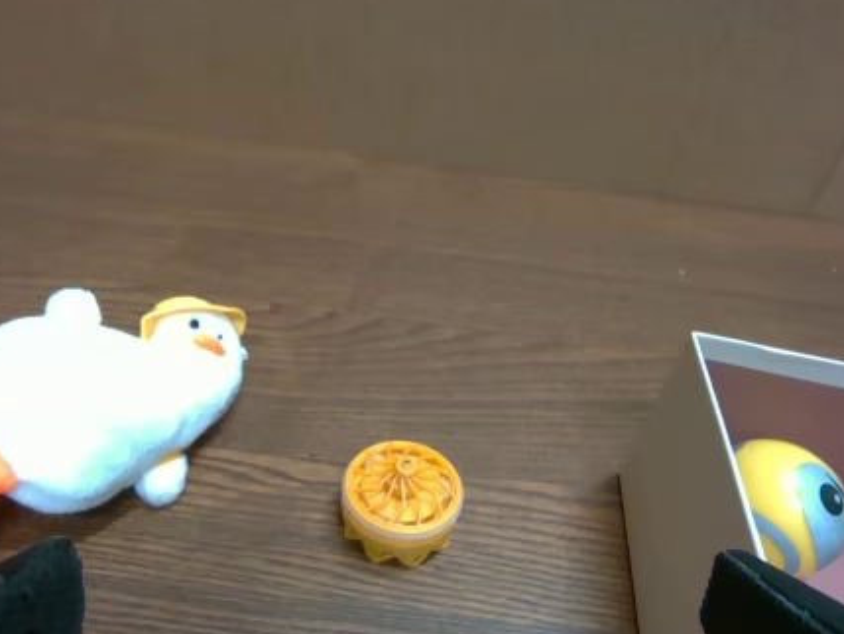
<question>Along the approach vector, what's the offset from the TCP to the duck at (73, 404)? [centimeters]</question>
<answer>about 13.1 cm</answer>
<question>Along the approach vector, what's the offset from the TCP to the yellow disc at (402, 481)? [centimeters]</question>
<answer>about 15.1 cm</answer>
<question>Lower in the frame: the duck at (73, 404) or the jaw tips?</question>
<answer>the jaw tips</answer>
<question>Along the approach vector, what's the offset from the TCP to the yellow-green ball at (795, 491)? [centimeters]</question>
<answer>about 13.2 cm</answer>
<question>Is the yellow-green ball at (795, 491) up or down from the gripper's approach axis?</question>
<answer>down</answer>
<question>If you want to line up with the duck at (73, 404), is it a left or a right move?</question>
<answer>left</answer>
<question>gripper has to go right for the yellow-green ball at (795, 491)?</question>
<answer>yes</answer>
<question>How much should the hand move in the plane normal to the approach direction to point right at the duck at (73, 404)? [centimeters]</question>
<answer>left: 12.0 cm, down: 5.2 cm</answer>
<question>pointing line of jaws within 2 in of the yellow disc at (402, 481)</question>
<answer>no</answer>
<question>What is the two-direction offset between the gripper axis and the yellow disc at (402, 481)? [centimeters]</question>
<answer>right: 0.2 cm, down: 10.2 cm</answer>
